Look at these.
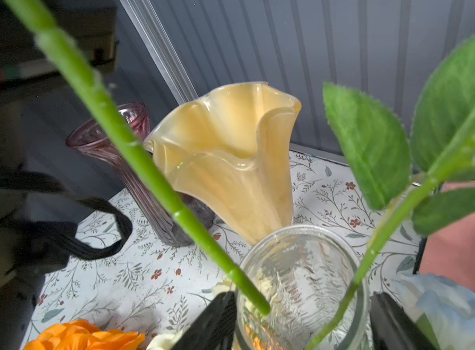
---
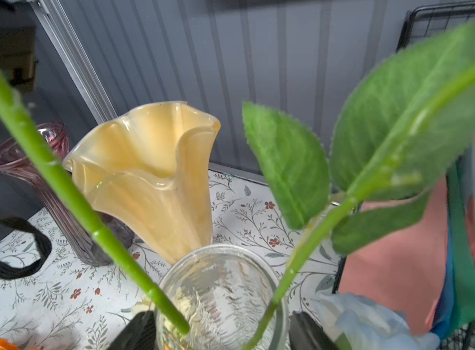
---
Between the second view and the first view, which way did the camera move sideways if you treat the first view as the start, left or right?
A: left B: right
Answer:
B
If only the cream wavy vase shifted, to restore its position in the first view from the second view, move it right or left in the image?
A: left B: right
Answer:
B
